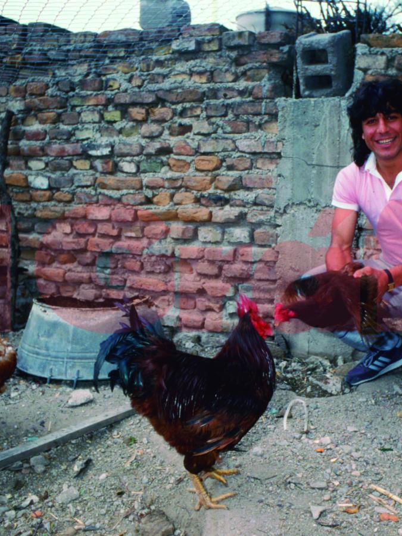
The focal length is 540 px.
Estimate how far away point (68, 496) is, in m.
2.406
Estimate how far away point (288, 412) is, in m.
2.848
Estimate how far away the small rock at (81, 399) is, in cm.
321.5
